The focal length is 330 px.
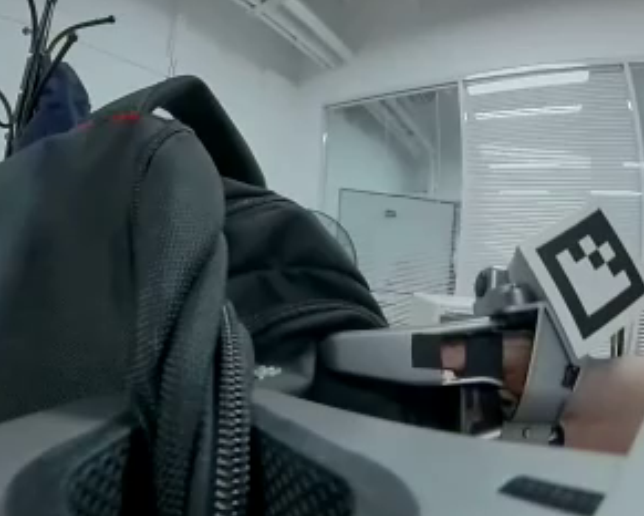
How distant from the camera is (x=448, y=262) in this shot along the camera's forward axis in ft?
7.911

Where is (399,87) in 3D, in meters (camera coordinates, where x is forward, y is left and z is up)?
(2.375, -0.622, 1.202)

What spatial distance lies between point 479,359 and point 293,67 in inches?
120.55

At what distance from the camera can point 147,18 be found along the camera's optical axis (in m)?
1.493

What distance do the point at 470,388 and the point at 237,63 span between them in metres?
2.544

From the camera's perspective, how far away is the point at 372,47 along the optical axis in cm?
244.7

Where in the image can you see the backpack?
(63, 291)

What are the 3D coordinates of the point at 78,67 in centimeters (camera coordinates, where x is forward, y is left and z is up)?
(119.2, 114.2, 97.1)

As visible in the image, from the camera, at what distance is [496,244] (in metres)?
2.144

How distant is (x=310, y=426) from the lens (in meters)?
0.078

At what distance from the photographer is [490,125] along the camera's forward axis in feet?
6.946

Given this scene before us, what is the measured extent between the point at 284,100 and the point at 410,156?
3.584 feet

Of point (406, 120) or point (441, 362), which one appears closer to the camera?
point (441, 362)

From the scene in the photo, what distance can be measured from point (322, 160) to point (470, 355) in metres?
2.645

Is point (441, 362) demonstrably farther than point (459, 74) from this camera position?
No

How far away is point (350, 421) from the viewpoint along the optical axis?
0.081 meters

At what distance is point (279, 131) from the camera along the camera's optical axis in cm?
260.6

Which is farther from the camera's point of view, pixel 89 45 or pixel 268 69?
pixel 268 69

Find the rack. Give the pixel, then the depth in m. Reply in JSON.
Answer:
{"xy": [34, 67], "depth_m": 0.438}
